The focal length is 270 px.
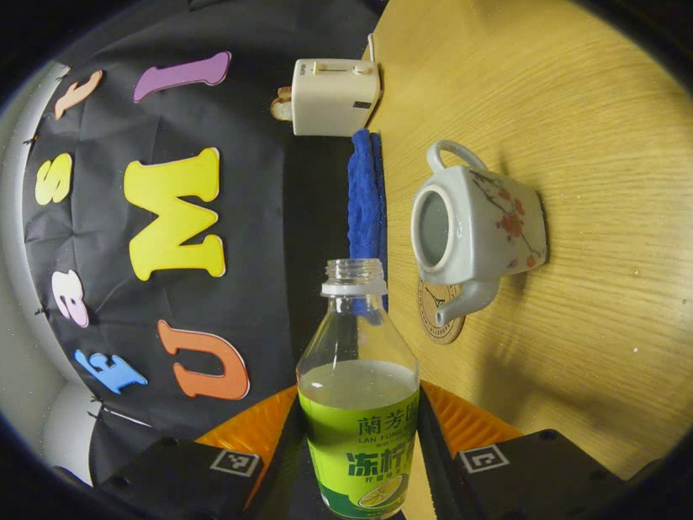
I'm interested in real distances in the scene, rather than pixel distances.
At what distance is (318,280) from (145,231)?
1.508ft

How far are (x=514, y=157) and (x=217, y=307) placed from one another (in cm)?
64.7

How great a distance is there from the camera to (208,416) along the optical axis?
613 millimetres

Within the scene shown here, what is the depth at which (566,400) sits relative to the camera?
7.7 cm

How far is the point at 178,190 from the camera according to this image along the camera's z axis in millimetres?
522

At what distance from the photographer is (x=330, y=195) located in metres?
0.579

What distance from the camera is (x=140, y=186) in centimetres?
50.5

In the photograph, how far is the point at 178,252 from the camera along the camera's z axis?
21.64 inches

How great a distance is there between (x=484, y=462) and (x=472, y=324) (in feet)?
0.429

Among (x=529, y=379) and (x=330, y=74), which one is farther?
(x=330, y=74)

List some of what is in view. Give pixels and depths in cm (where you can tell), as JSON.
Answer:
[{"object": "white flowered teapot", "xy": [478, 229]}, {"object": "round coaster", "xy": [447, 334], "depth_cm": 20.3}, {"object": "clear uncapped water bottle", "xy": [361, 414]}]

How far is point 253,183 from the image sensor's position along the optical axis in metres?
0.542

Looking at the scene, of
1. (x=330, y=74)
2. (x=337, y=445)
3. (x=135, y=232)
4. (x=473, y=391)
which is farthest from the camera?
(x=135, y=232)

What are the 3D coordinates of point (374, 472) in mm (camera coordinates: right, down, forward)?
(12, 108, 84)

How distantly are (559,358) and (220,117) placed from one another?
726 mm

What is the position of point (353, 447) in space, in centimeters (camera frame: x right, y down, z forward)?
(0.2, 8.7, 8.5)

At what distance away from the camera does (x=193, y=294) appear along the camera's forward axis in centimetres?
57.9

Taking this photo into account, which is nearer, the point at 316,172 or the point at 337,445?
the point at 337,445
